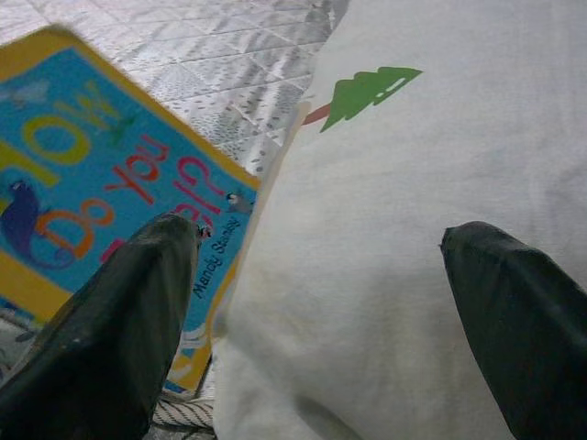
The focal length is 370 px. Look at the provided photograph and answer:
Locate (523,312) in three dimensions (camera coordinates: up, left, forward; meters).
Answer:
(-0.017, -0.042, 0.068)

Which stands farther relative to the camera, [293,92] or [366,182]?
[293,92]

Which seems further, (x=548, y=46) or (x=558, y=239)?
(x=548, y=46)

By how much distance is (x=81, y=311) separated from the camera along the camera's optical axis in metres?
0.060

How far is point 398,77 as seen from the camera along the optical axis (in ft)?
0.566

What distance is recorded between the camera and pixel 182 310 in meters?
0.090

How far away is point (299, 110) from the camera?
223mm

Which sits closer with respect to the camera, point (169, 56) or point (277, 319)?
point (277, 319)

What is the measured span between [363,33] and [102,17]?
585mm

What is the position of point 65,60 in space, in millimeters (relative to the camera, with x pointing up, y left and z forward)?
(93, 135, 223)

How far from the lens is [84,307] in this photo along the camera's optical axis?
60 mm

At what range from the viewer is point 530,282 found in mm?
68

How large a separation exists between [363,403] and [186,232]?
0.085 metres

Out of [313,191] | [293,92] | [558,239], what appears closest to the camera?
[558,239]

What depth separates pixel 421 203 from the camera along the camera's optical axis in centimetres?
12.9

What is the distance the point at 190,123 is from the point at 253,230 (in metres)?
0.245

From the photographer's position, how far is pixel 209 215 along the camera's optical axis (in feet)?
0.835

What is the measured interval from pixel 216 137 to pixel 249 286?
240 millimetres

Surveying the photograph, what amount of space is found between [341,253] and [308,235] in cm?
1.7

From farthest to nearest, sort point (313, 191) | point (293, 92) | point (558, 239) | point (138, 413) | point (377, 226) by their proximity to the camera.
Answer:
point (293, 92) > point (313, 191) > point (377, 226) > point (558, 239) > point (138, 413)

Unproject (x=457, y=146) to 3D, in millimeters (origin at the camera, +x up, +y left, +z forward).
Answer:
(25, -59, 135)

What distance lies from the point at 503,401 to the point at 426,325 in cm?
4.4

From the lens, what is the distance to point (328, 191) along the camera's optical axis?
0.153 metres
